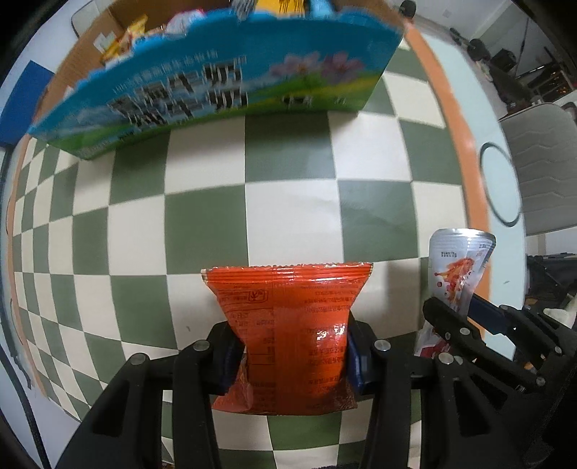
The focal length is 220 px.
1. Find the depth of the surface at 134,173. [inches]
7.7 in.
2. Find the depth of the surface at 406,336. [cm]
20.7 cm.
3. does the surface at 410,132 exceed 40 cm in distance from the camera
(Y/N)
N.
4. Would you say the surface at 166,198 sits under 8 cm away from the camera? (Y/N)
N.
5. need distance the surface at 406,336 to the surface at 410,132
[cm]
23.7 cm.
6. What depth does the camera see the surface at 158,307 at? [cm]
19.5 cm.
